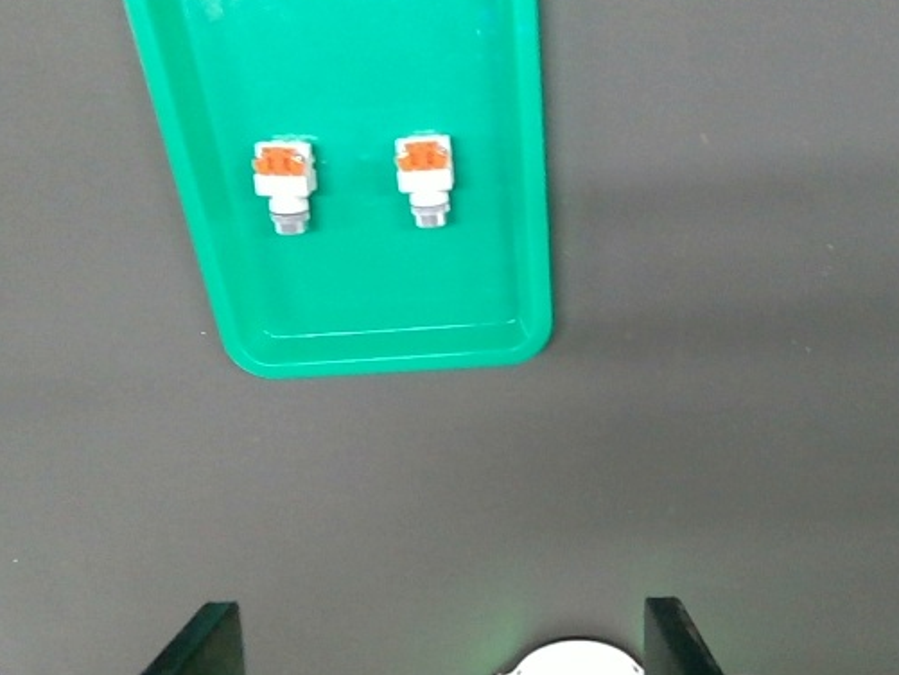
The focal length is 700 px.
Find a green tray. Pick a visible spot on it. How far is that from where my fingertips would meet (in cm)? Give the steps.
Where the fingertips would meet: at (446, 645), depth ≈ 16.4 cm
Green tray: at (343, 47), depth ≈ 48.1 cm
Forward = object depth - fingertip depth = 48.1 - 16.4 = 31.7 cm
Right of the fingertips ≈ -9.1 cm
Down from the fingertips ≈ -29.5 cm
Distance = √(forward² + right² + down²) = √(31.7² + (-9.1)² + (-29.5)²) = 44.2 cm
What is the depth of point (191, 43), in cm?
48.3
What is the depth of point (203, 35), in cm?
48.0
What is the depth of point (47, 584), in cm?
73.8
